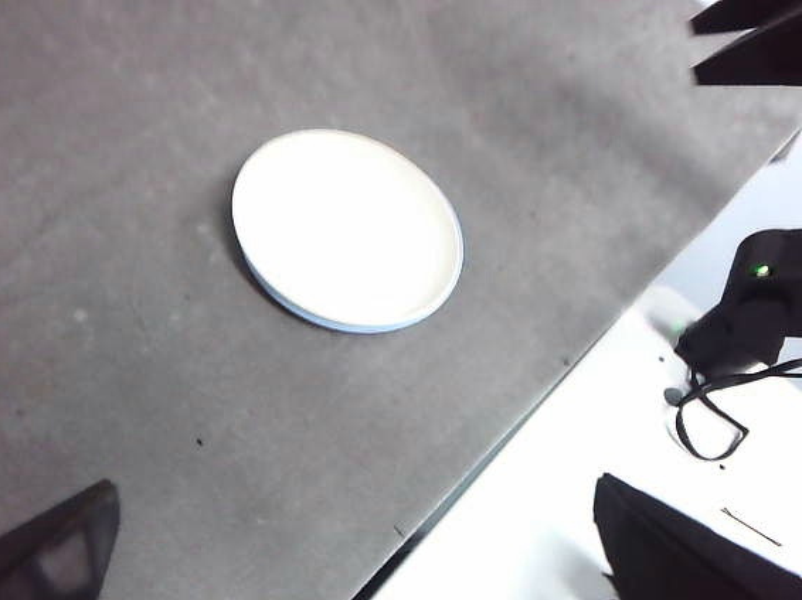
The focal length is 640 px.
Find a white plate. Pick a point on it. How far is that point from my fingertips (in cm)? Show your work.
Where the fingertips would meet: pixel (364, 494), depth: about 12.3 cm
White plate: pixel (350, 234), depth: about 56.9 cm
Ahead = object depth - fingertip depth = 56.9 - 12.3 = 44.6 cm
Right of the fingertips: about -0.9 cm
Down from the fingertips: about -12.4 cm
Straight-line distance = sqrt(ahead^2 + right^2 + down^2) = sqrt(44.6^2 + (-0.9)^2 + (-12.4)^2) = 46.3 cm
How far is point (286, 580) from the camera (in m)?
0.437
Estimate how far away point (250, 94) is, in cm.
63.7
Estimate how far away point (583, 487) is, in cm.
51.3
